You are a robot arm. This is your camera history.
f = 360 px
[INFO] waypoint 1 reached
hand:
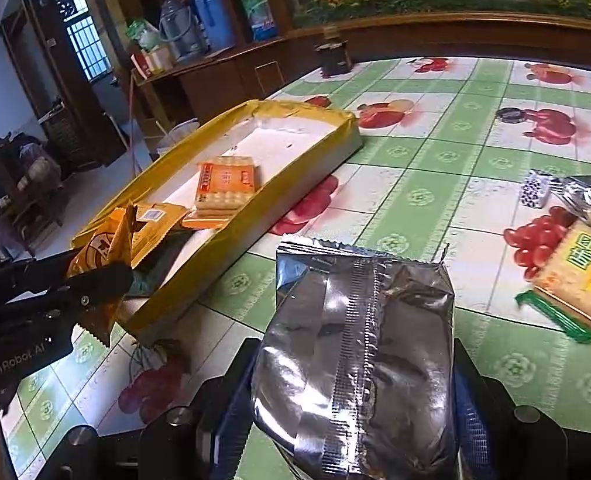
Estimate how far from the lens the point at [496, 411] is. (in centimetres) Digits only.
7.0
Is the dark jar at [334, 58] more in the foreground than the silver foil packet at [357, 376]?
no
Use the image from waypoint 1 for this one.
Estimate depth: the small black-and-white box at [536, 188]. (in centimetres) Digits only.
21.9
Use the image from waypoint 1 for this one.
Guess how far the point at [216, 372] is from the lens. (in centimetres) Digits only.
21.7
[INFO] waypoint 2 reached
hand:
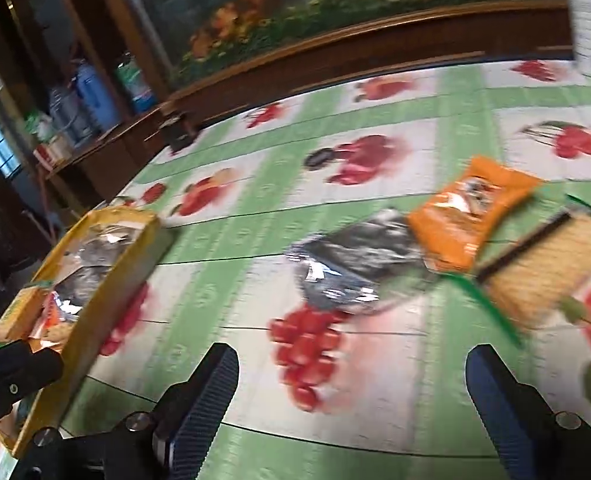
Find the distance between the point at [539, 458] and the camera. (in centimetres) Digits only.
5.3
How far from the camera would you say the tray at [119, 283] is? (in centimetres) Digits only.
31.2
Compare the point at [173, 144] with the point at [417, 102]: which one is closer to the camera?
point at [417, 102]
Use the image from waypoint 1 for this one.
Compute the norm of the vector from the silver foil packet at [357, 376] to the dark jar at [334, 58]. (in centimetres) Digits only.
60.9
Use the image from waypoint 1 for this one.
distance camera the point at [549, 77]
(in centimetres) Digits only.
38.4
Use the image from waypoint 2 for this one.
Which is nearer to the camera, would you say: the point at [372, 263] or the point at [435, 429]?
point at [435, 429]
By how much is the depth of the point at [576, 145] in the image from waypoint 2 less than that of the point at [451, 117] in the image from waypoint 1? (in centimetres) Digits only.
13.2
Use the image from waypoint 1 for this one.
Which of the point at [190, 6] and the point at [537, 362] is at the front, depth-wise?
point at [537, 362]
